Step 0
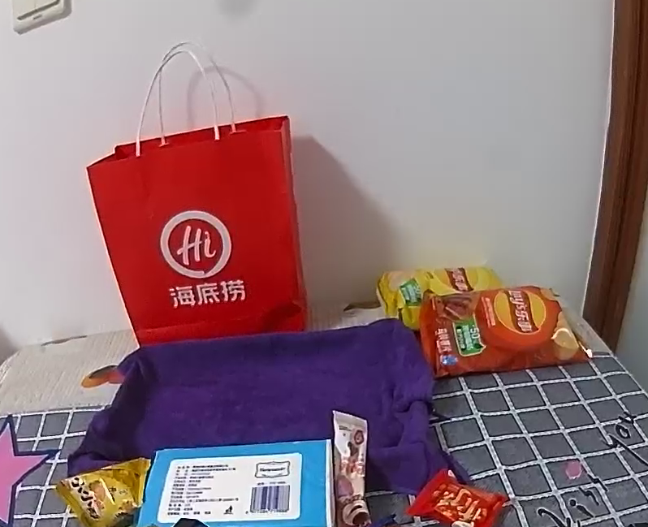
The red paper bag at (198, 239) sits 56.2cm from the camera.
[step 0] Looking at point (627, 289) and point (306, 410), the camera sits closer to point (306, 410).
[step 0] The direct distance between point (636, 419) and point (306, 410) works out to 35.6cm.
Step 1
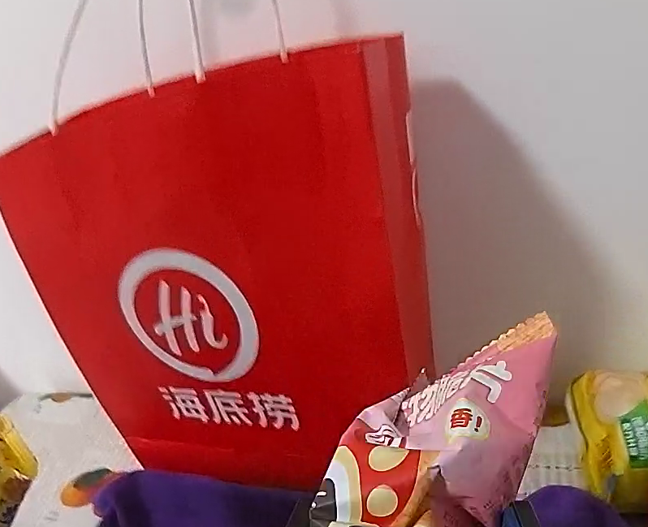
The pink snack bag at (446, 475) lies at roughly 9.5cm from the camera.
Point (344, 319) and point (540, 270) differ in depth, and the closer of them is point (344, 319).
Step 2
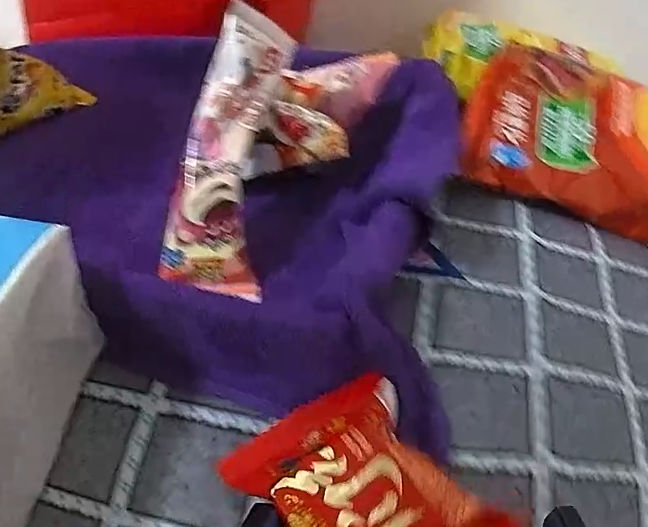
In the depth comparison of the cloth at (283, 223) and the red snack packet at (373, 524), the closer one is the red snack packet.
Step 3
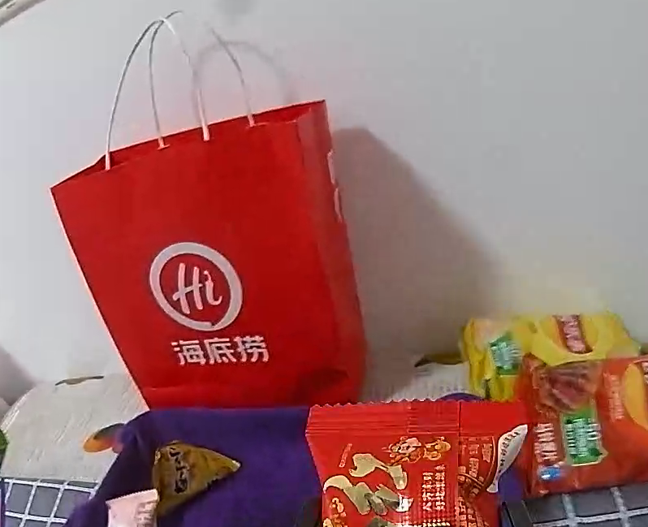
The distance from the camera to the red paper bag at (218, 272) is 39.5cm.
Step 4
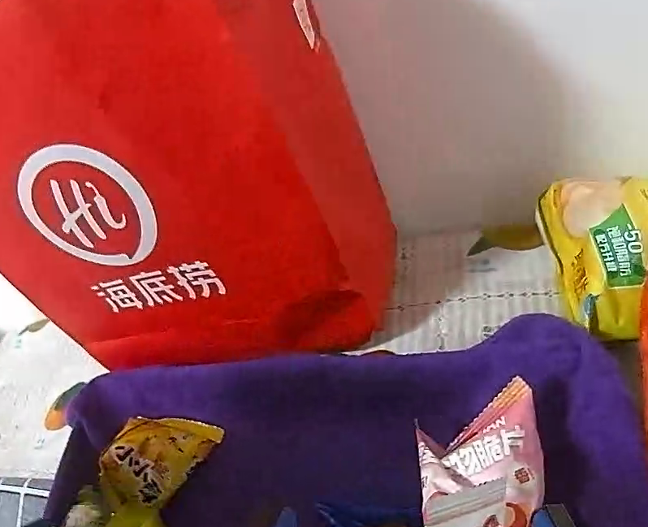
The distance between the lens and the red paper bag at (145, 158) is 20.7cm.
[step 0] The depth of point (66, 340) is 72.1cm.
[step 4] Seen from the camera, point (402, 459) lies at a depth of 23.2cm.
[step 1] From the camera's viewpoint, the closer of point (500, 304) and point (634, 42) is point (634, 42).
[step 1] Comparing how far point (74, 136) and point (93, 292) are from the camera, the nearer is point (74, 136).
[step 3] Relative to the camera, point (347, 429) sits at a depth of 11.3cm.
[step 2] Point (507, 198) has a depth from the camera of 24.1cm.
